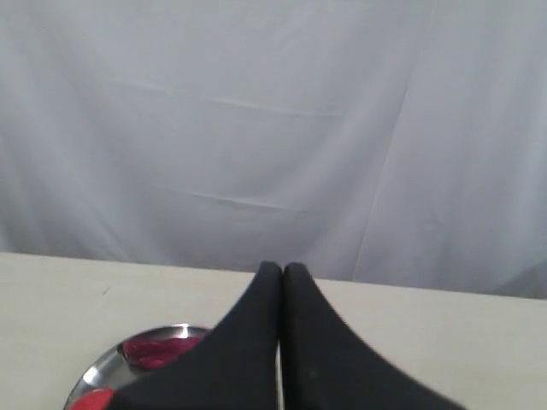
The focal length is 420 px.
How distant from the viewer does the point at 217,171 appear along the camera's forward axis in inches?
44.27

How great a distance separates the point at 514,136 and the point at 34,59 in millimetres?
1116

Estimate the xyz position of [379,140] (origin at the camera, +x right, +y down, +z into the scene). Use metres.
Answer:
(0.261, -0.118, 1.032)

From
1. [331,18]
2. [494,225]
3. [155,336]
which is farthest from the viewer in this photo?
[494,225]

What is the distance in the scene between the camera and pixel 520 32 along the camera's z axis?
2.847ft

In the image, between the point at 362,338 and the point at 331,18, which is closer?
the point at 362,338

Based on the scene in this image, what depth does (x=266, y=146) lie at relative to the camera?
3.520ft

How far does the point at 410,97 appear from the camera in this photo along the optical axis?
38.10 inches

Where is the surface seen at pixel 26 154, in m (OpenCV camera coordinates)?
(-0.644, -0.091, 1.116)

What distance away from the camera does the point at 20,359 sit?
64.4 centimetres

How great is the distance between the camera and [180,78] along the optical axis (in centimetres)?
99.6

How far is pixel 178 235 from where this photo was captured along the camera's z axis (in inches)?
49.25

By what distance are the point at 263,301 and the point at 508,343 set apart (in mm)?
722

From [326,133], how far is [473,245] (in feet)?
1.704

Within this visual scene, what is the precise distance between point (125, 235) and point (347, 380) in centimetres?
127.8

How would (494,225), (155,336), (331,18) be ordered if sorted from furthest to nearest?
(494,225) → (331,18) → (155,336)

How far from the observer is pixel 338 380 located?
6.2cm

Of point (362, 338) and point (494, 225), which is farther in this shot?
point (494, 225)

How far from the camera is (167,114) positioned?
3.438 feet

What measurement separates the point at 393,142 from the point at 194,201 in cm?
55.7

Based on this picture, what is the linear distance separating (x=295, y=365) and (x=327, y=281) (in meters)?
0.724

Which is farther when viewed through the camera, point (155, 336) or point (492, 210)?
point (492, 210)

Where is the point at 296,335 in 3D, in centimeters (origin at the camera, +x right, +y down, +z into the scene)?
(0.5, 2.8, 8.1)
